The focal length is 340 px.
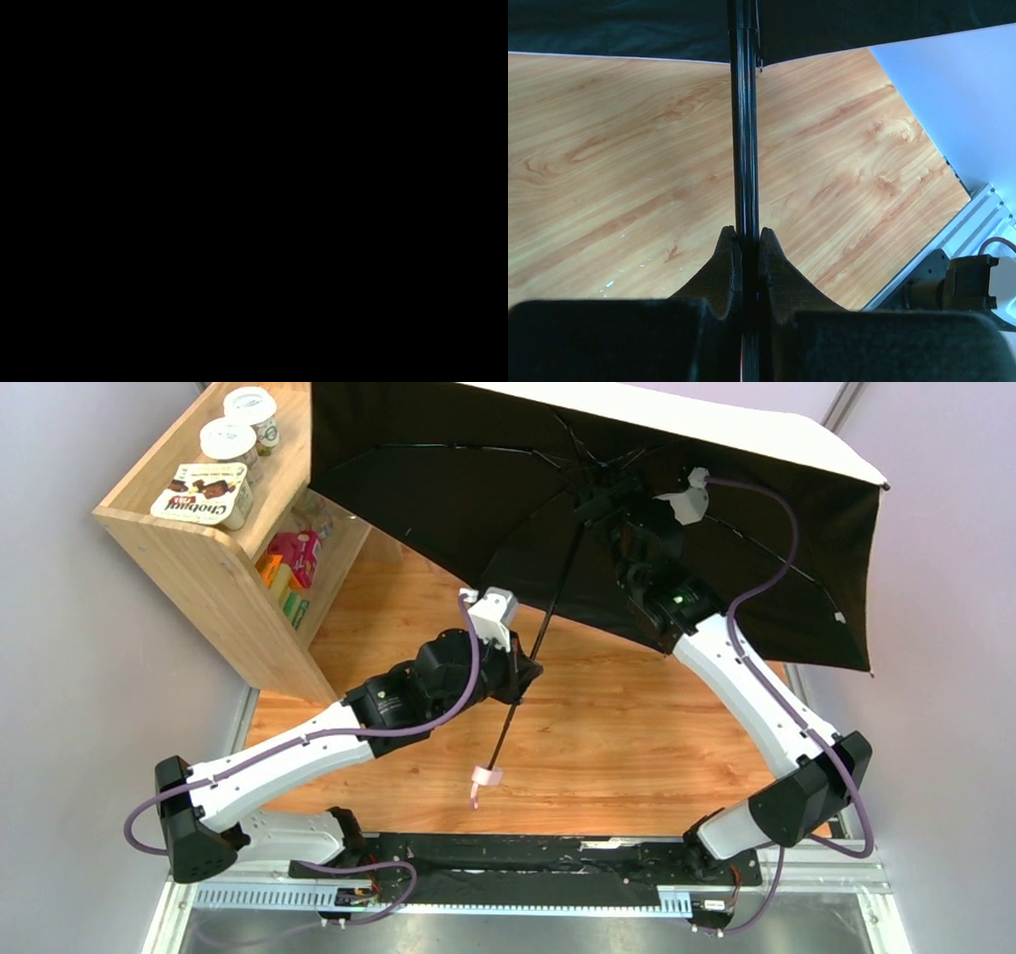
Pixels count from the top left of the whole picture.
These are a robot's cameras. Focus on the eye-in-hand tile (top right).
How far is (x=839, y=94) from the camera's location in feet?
1.912

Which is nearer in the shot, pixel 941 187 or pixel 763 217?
pixel 763 217

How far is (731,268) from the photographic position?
0.099 metres

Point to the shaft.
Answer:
(744, 119)

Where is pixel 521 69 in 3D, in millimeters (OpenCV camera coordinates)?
(-285, -144, 397)

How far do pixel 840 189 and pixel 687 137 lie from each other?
0.786ft

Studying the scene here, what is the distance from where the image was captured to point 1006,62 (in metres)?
0.541

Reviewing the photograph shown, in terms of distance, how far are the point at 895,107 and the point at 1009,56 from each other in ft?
0.583

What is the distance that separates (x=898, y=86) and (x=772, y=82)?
0.266m

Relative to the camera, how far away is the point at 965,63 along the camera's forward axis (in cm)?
58.5

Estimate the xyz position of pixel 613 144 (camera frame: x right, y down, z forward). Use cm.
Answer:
(-18.0, -5.6, 41.3)

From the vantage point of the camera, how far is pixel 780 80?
54.3 cm

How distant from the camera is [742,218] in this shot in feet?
0.380

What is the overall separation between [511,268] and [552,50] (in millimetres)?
263

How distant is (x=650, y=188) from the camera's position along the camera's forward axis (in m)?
0.414

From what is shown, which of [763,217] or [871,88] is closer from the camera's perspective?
[763,217]

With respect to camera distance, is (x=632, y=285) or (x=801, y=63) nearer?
(x=632, y=285)

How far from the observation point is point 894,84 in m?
0.649
